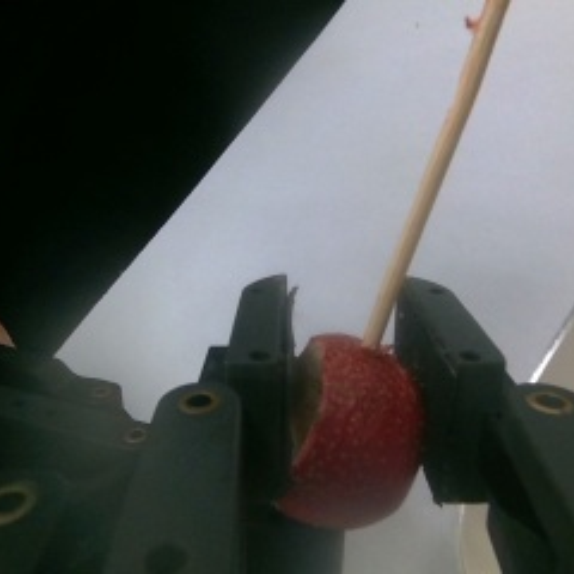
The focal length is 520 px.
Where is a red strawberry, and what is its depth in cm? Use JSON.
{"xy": [357, 405], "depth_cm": 8.1}
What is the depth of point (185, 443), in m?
0.064
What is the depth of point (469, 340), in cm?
8.0
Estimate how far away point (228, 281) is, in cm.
30.7
